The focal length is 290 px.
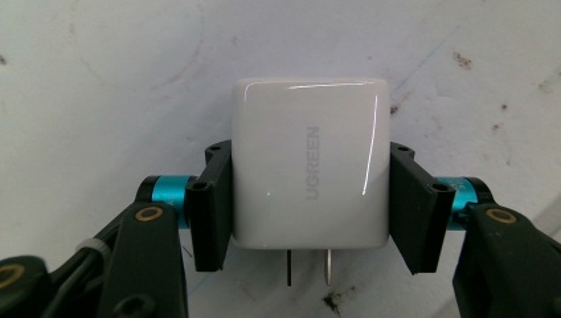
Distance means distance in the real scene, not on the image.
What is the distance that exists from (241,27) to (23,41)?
8.2cm

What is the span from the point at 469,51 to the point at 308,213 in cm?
9.1

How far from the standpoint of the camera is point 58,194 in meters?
0.11

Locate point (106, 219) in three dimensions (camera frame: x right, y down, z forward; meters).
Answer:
(-0.066, 0.023, 0.108)

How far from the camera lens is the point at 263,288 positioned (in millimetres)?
108

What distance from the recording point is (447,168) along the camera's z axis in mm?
108

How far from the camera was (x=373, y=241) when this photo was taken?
7.5 cm

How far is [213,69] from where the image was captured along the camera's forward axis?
0.11 meters

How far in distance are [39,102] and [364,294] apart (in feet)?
0.47

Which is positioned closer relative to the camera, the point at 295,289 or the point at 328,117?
the point at 328,117

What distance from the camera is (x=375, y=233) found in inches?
2.94

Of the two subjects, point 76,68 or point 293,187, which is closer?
point 293,187

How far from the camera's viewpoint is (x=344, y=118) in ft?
0.24

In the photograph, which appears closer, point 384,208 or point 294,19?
point 384,208

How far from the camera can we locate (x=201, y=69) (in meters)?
0.11

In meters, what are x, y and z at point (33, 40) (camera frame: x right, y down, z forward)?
(-0.093, -0.045, 0.107)

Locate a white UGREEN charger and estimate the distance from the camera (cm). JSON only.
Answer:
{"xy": [307, 164], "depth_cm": 7.2}
